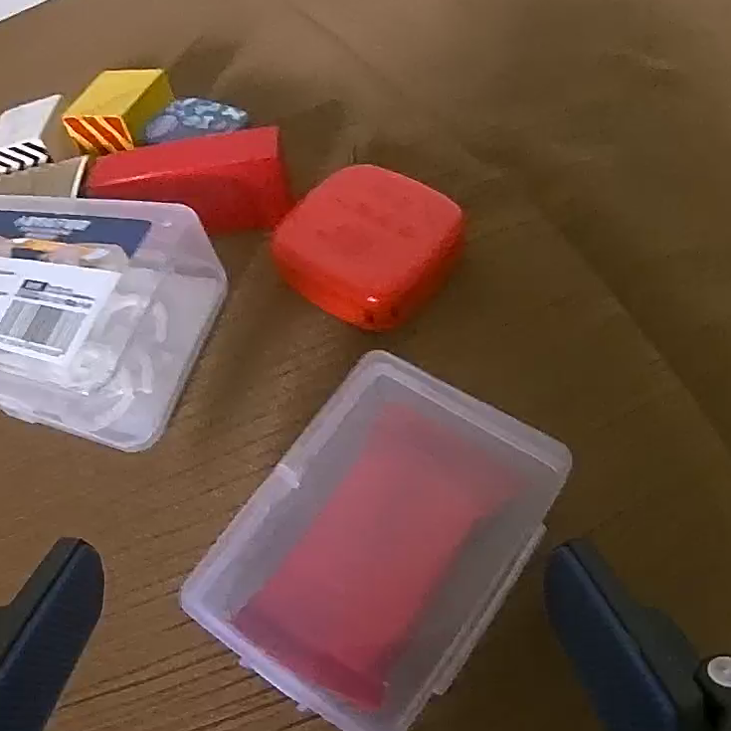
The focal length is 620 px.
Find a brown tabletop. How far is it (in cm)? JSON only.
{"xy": [676, 299], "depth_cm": 17.8}
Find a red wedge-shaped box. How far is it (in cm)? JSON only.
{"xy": [194, 180], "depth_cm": 20.4}
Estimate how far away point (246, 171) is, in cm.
20.2
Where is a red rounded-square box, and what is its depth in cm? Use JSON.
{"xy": [370, 260], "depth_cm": 18.5}
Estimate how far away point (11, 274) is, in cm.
17.2
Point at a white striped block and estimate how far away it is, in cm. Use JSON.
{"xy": [22, 140], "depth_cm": 23.5}
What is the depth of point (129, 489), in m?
0.172
